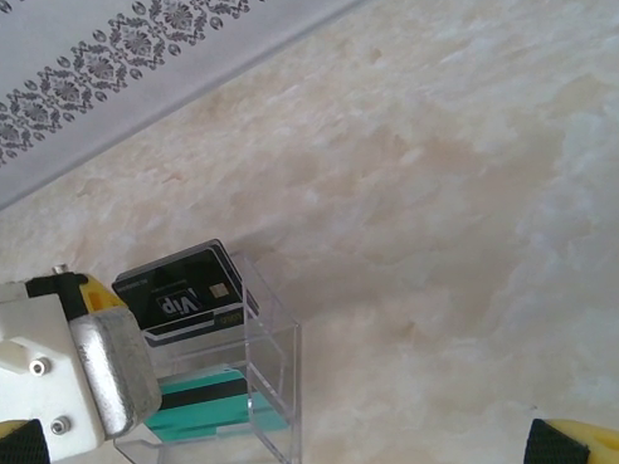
### From the camera's point of view, is the spot at <282, 198> more than 24 centimeters away? Yes or no?
Yes.

### Judge whether the spot at <500, 327> lies more than 39 centimeters away from the camera. Yes or no?
No.

### the camera and the spot at <97, 33> more than 100 centimeters apart? Yes or no?
No.

### Need the closer of the spot at <86, 318> and the spot at <356, 352> to the camera.
spot at <86, 318>

